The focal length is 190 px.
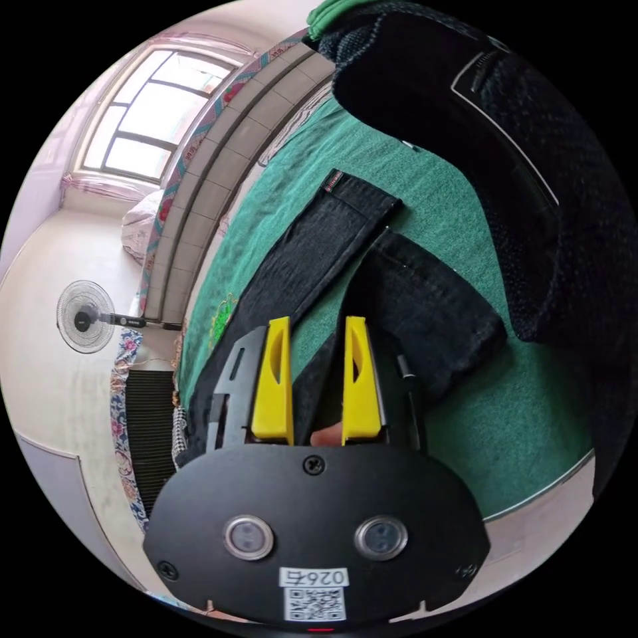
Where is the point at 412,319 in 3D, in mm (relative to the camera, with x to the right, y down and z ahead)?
(80, -4, 145)

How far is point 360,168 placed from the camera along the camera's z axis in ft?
0.685

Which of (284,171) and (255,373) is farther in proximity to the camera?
(284,171)

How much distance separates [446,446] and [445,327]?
10.1 cm

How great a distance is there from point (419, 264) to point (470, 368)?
9.4 cm

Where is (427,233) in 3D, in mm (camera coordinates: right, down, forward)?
(108, -88, 151)

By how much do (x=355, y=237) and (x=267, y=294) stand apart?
173 mm

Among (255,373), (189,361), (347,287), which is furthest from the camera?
(189,361)

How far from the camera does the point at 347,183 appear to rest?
21.3cm

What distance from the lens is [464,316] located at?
11.1 centimetres

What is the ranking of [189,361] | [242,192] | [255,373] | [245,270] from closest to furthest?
[255,373] → [245,270] → [242,192] → [189,361]

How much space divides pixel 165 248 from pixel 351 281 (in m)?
1.520

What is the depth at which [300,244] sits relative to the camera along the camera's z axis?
0.265m

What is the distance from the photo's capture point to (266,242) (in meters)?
0.337

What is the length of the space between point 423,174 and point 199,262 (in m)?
1.582

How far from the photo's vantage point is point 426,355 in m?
0.130

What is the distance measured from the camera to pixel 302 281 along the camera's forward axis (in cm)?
25.1

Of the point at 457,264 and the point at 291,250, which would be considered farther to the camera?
the point at 291,250

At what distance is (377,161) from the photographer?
19.1 centimetres

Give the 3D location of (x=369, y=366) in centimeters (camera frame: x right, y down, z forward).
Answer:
(2.4, 1.9, 8.2)

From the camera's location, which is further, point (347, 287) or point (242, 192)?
point (242, 192)

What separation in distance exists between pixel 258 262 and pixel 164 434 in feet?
4.753

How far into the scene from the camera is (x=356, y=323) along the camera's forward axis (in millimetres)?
108
